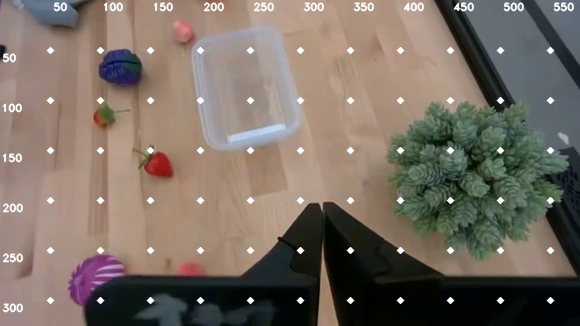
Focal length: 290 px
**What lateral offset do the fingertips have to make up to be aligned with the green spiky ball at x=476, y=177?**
Roughly 14.6 centimeters right.

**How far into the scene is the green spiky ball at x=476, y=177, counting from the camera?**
24.7 centimeters, roughly.

